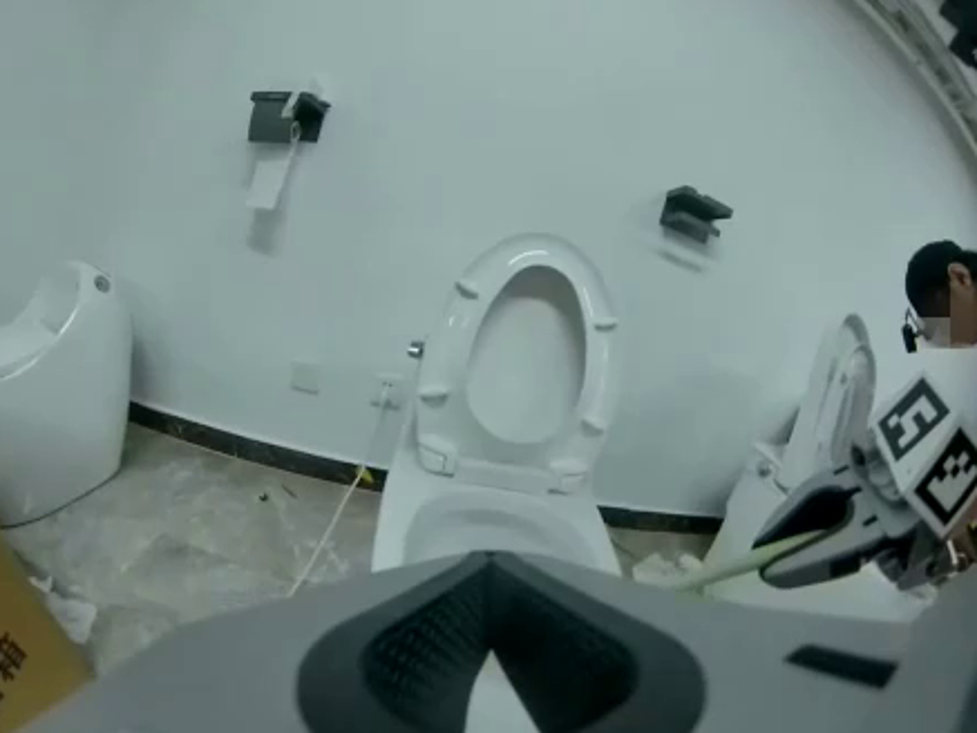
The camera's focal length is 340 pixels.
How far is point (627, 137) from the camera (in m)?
0.768
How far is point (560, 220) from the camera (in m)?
0.837
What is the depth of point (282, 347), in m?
0.894
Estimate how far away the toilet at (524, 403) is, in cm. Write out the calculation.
Actual size ≈ 37.0 cm
Edge pixels: (408, 401), (614, 405)
Apparent size = √((614 − 408)² + (405 − 401)²) = 206 px
Distance = focal length × actual size / apparent size = 340 × 37.0 / 206 = 61.1 cm
